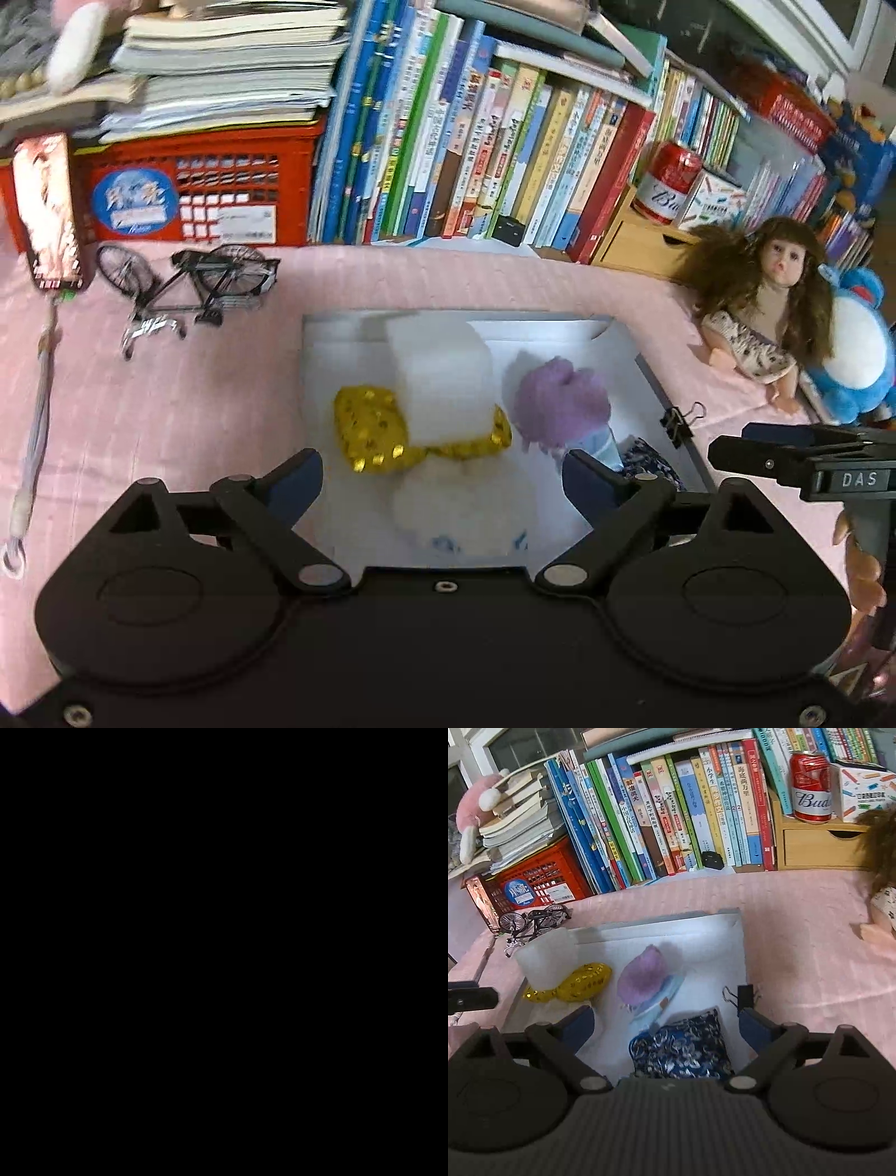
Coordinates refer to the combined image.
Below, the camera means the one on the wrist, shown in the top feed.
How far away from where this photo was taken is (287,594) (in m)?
0.055

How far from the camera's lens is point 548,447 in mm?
295

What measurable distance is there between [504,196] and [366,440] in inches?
14.53

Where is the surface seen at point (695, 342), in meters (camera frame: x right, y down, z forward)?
(0.327, -0.013, 0.477)

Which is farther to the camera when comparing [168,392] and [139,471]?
[168,392]

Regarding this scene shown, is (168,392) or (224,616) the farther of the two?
(168,392)

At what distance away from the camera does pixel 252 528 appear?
2.74 inches

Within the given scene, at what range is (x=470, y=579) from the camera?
0.196ft

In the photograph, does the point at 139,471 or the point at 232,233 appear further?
the point at 232,233

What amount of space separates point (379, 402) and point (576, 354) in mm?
217

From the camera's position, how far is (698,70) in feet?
1.262

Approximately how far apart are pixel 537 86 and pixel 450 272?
23.1 cm

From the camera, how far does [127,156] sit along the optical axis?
0.268 metres

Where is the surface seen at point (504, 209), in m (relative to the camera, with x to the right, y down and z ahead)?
(0.074, -0.181, 0.502)

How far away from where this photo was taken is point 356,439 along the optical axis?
232mm

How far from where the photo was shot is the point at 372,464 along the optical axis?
0.224 metres

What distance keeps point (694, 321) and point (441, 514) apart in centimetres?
48.0
